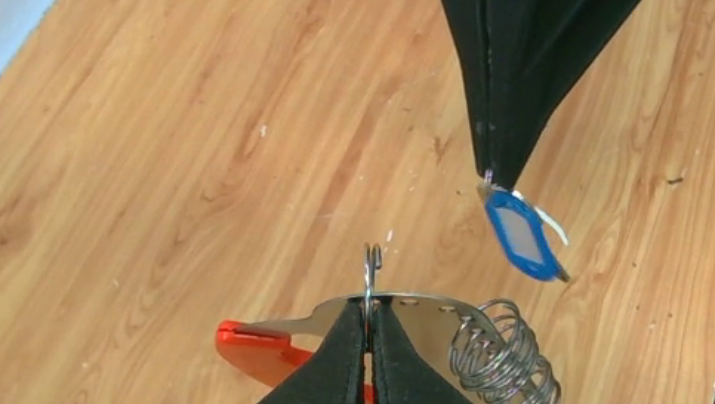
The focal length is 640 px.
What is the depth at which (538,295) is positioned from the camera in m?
0.381

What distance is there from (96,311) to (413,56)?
314 mm

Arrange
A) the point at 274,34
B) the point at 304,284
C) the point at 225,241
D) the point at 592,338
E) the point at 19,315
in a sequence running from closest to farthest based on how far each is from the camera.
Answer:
the point at 592,338, the point at 304,284, the point at 225,241, the point at 19,315, the point at 274,34

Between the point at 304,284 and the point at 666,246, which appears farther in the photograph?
the point at 304,284

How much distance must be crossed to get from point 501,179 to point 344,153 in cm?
28.7

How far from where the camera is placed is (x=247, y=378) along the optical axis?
41.7 cm

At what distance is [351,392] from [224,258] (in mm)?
393

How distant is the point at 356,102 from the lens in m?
0.505

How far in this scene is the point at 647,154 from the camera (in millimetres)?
404

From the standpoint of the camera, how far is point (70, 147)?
59.0 centimetres

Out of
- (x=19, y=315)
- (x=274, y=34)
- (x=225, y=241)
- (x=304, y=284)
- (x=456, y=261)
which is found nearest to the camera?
(x=456, y=261)

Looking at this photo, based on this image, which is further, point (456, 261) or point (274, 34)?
point (274, 34)

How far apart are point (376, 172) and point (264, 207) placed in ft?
0.294

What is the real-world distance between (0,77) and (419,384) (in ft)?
2.362

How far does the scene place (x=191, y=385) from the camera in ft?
1.401

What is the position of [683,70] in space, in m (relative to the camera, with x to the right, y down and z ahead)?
(0.218, -0.088, 0.425)

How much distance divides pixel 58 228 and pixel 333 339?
496 mm

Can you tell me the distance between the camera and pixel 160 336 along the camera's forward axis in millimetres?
455

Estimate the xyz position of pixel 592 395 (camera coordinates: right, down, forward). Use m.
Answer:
(0.129, 0.107, 0.343)

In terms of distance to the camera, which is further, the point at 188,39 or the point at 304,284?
the point at 188,39

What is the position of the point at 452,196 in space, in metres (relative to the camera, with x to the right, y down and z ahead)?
(0.065, -0.004, 0.435)

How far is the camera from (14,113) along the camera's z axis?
0.645m

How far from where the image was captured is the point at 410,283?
412 mm
